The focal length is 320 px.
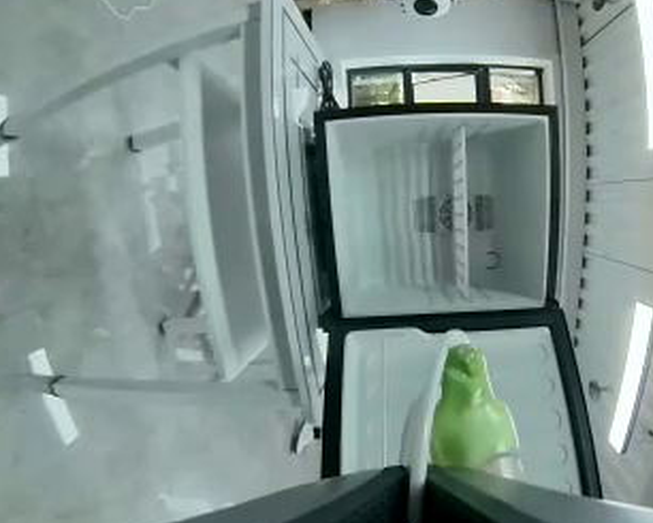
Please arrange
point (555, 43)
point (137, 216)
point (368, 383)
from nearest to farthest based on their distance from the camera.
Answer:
1. point (368, 383)
2. point (137, 216)
3. point (555, 43)

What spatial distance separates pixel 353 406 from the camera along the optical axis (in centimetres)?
48.6

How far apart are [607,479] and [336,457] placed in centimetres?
342.4

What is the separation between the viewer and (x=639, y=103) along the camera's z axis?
1.738m

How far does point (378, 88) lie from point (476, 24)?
1.246 m

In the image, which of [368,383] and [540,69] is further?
[540,69]

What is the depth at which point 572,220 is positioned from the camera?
277.0cm

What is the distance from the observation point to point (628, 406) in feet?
4.873

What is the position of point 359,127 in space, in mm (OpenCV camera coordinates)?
(57, -265, 623)

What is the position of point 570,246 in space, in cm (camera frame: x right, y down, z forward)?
(255.1, -23.7, 280.9)

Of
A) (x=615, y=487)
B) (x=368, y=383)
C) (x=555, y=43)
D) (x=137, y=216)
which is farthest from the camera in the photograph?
(x=555, y=43)

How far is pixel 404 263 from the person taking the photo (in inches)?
32.12

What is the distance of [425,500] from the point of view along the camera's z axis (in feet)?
0.272

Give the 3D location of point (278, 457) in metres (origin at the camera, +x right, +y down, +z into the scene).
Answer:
(-0.382, 1.322, 2.002)

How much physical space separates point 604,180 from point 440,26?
2.285 metres

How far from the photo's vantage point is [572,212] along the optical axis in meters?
2.756

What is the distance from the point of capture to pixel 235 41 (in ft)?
1.938

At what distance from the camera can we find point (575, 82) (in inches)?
100.59

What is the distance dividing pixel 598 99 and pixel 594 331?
239.1 cm

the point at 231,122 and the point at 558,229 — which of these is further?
the point at 231,122

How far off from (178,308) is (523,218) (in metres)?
1.326

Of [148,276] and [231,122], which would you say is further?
[148,276]

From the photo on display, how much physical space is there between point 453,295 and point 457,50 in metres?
3.364
